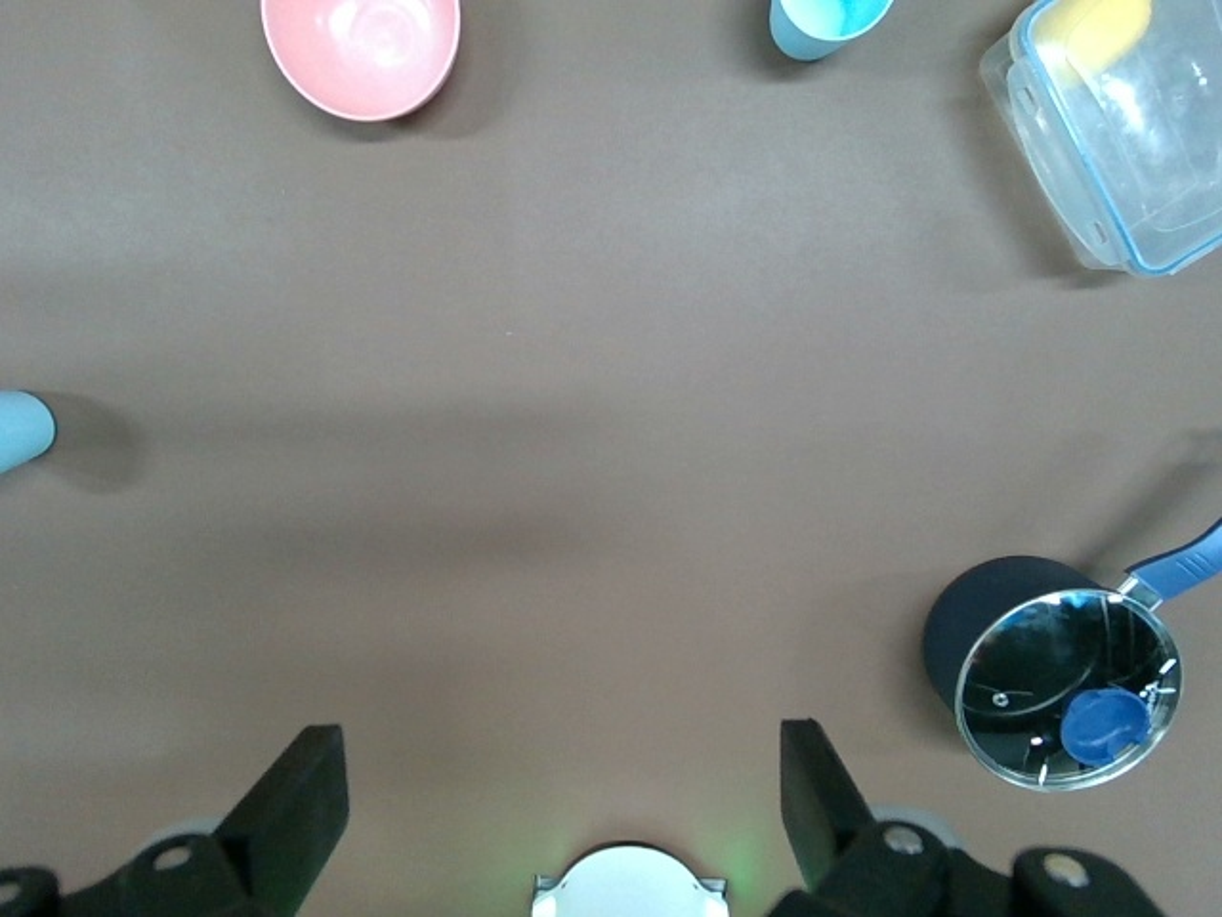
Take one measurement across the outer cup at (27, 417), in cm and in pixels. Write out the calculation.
Physical size: about 5.3 cm
Edges: (27, 394), (27, 459)
Apparent size = 459 - 394 = 65 px
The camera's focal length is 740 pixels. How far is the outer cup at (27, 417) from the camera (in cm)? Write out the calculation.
Distance from the camera = focal length * physical size / apparent size = 740 * 5.3 / 65 = 60.3 cm
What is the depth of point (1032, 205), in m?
0.559
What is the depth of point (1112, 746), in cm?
52.4
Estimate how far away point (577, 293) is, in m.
0.584
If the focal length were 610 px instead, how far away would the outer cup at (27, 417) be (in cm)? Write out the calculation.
Distance from the camera = focal length * physical size / apparent size = 610 * 5.3 / 65 = 49.7 cm
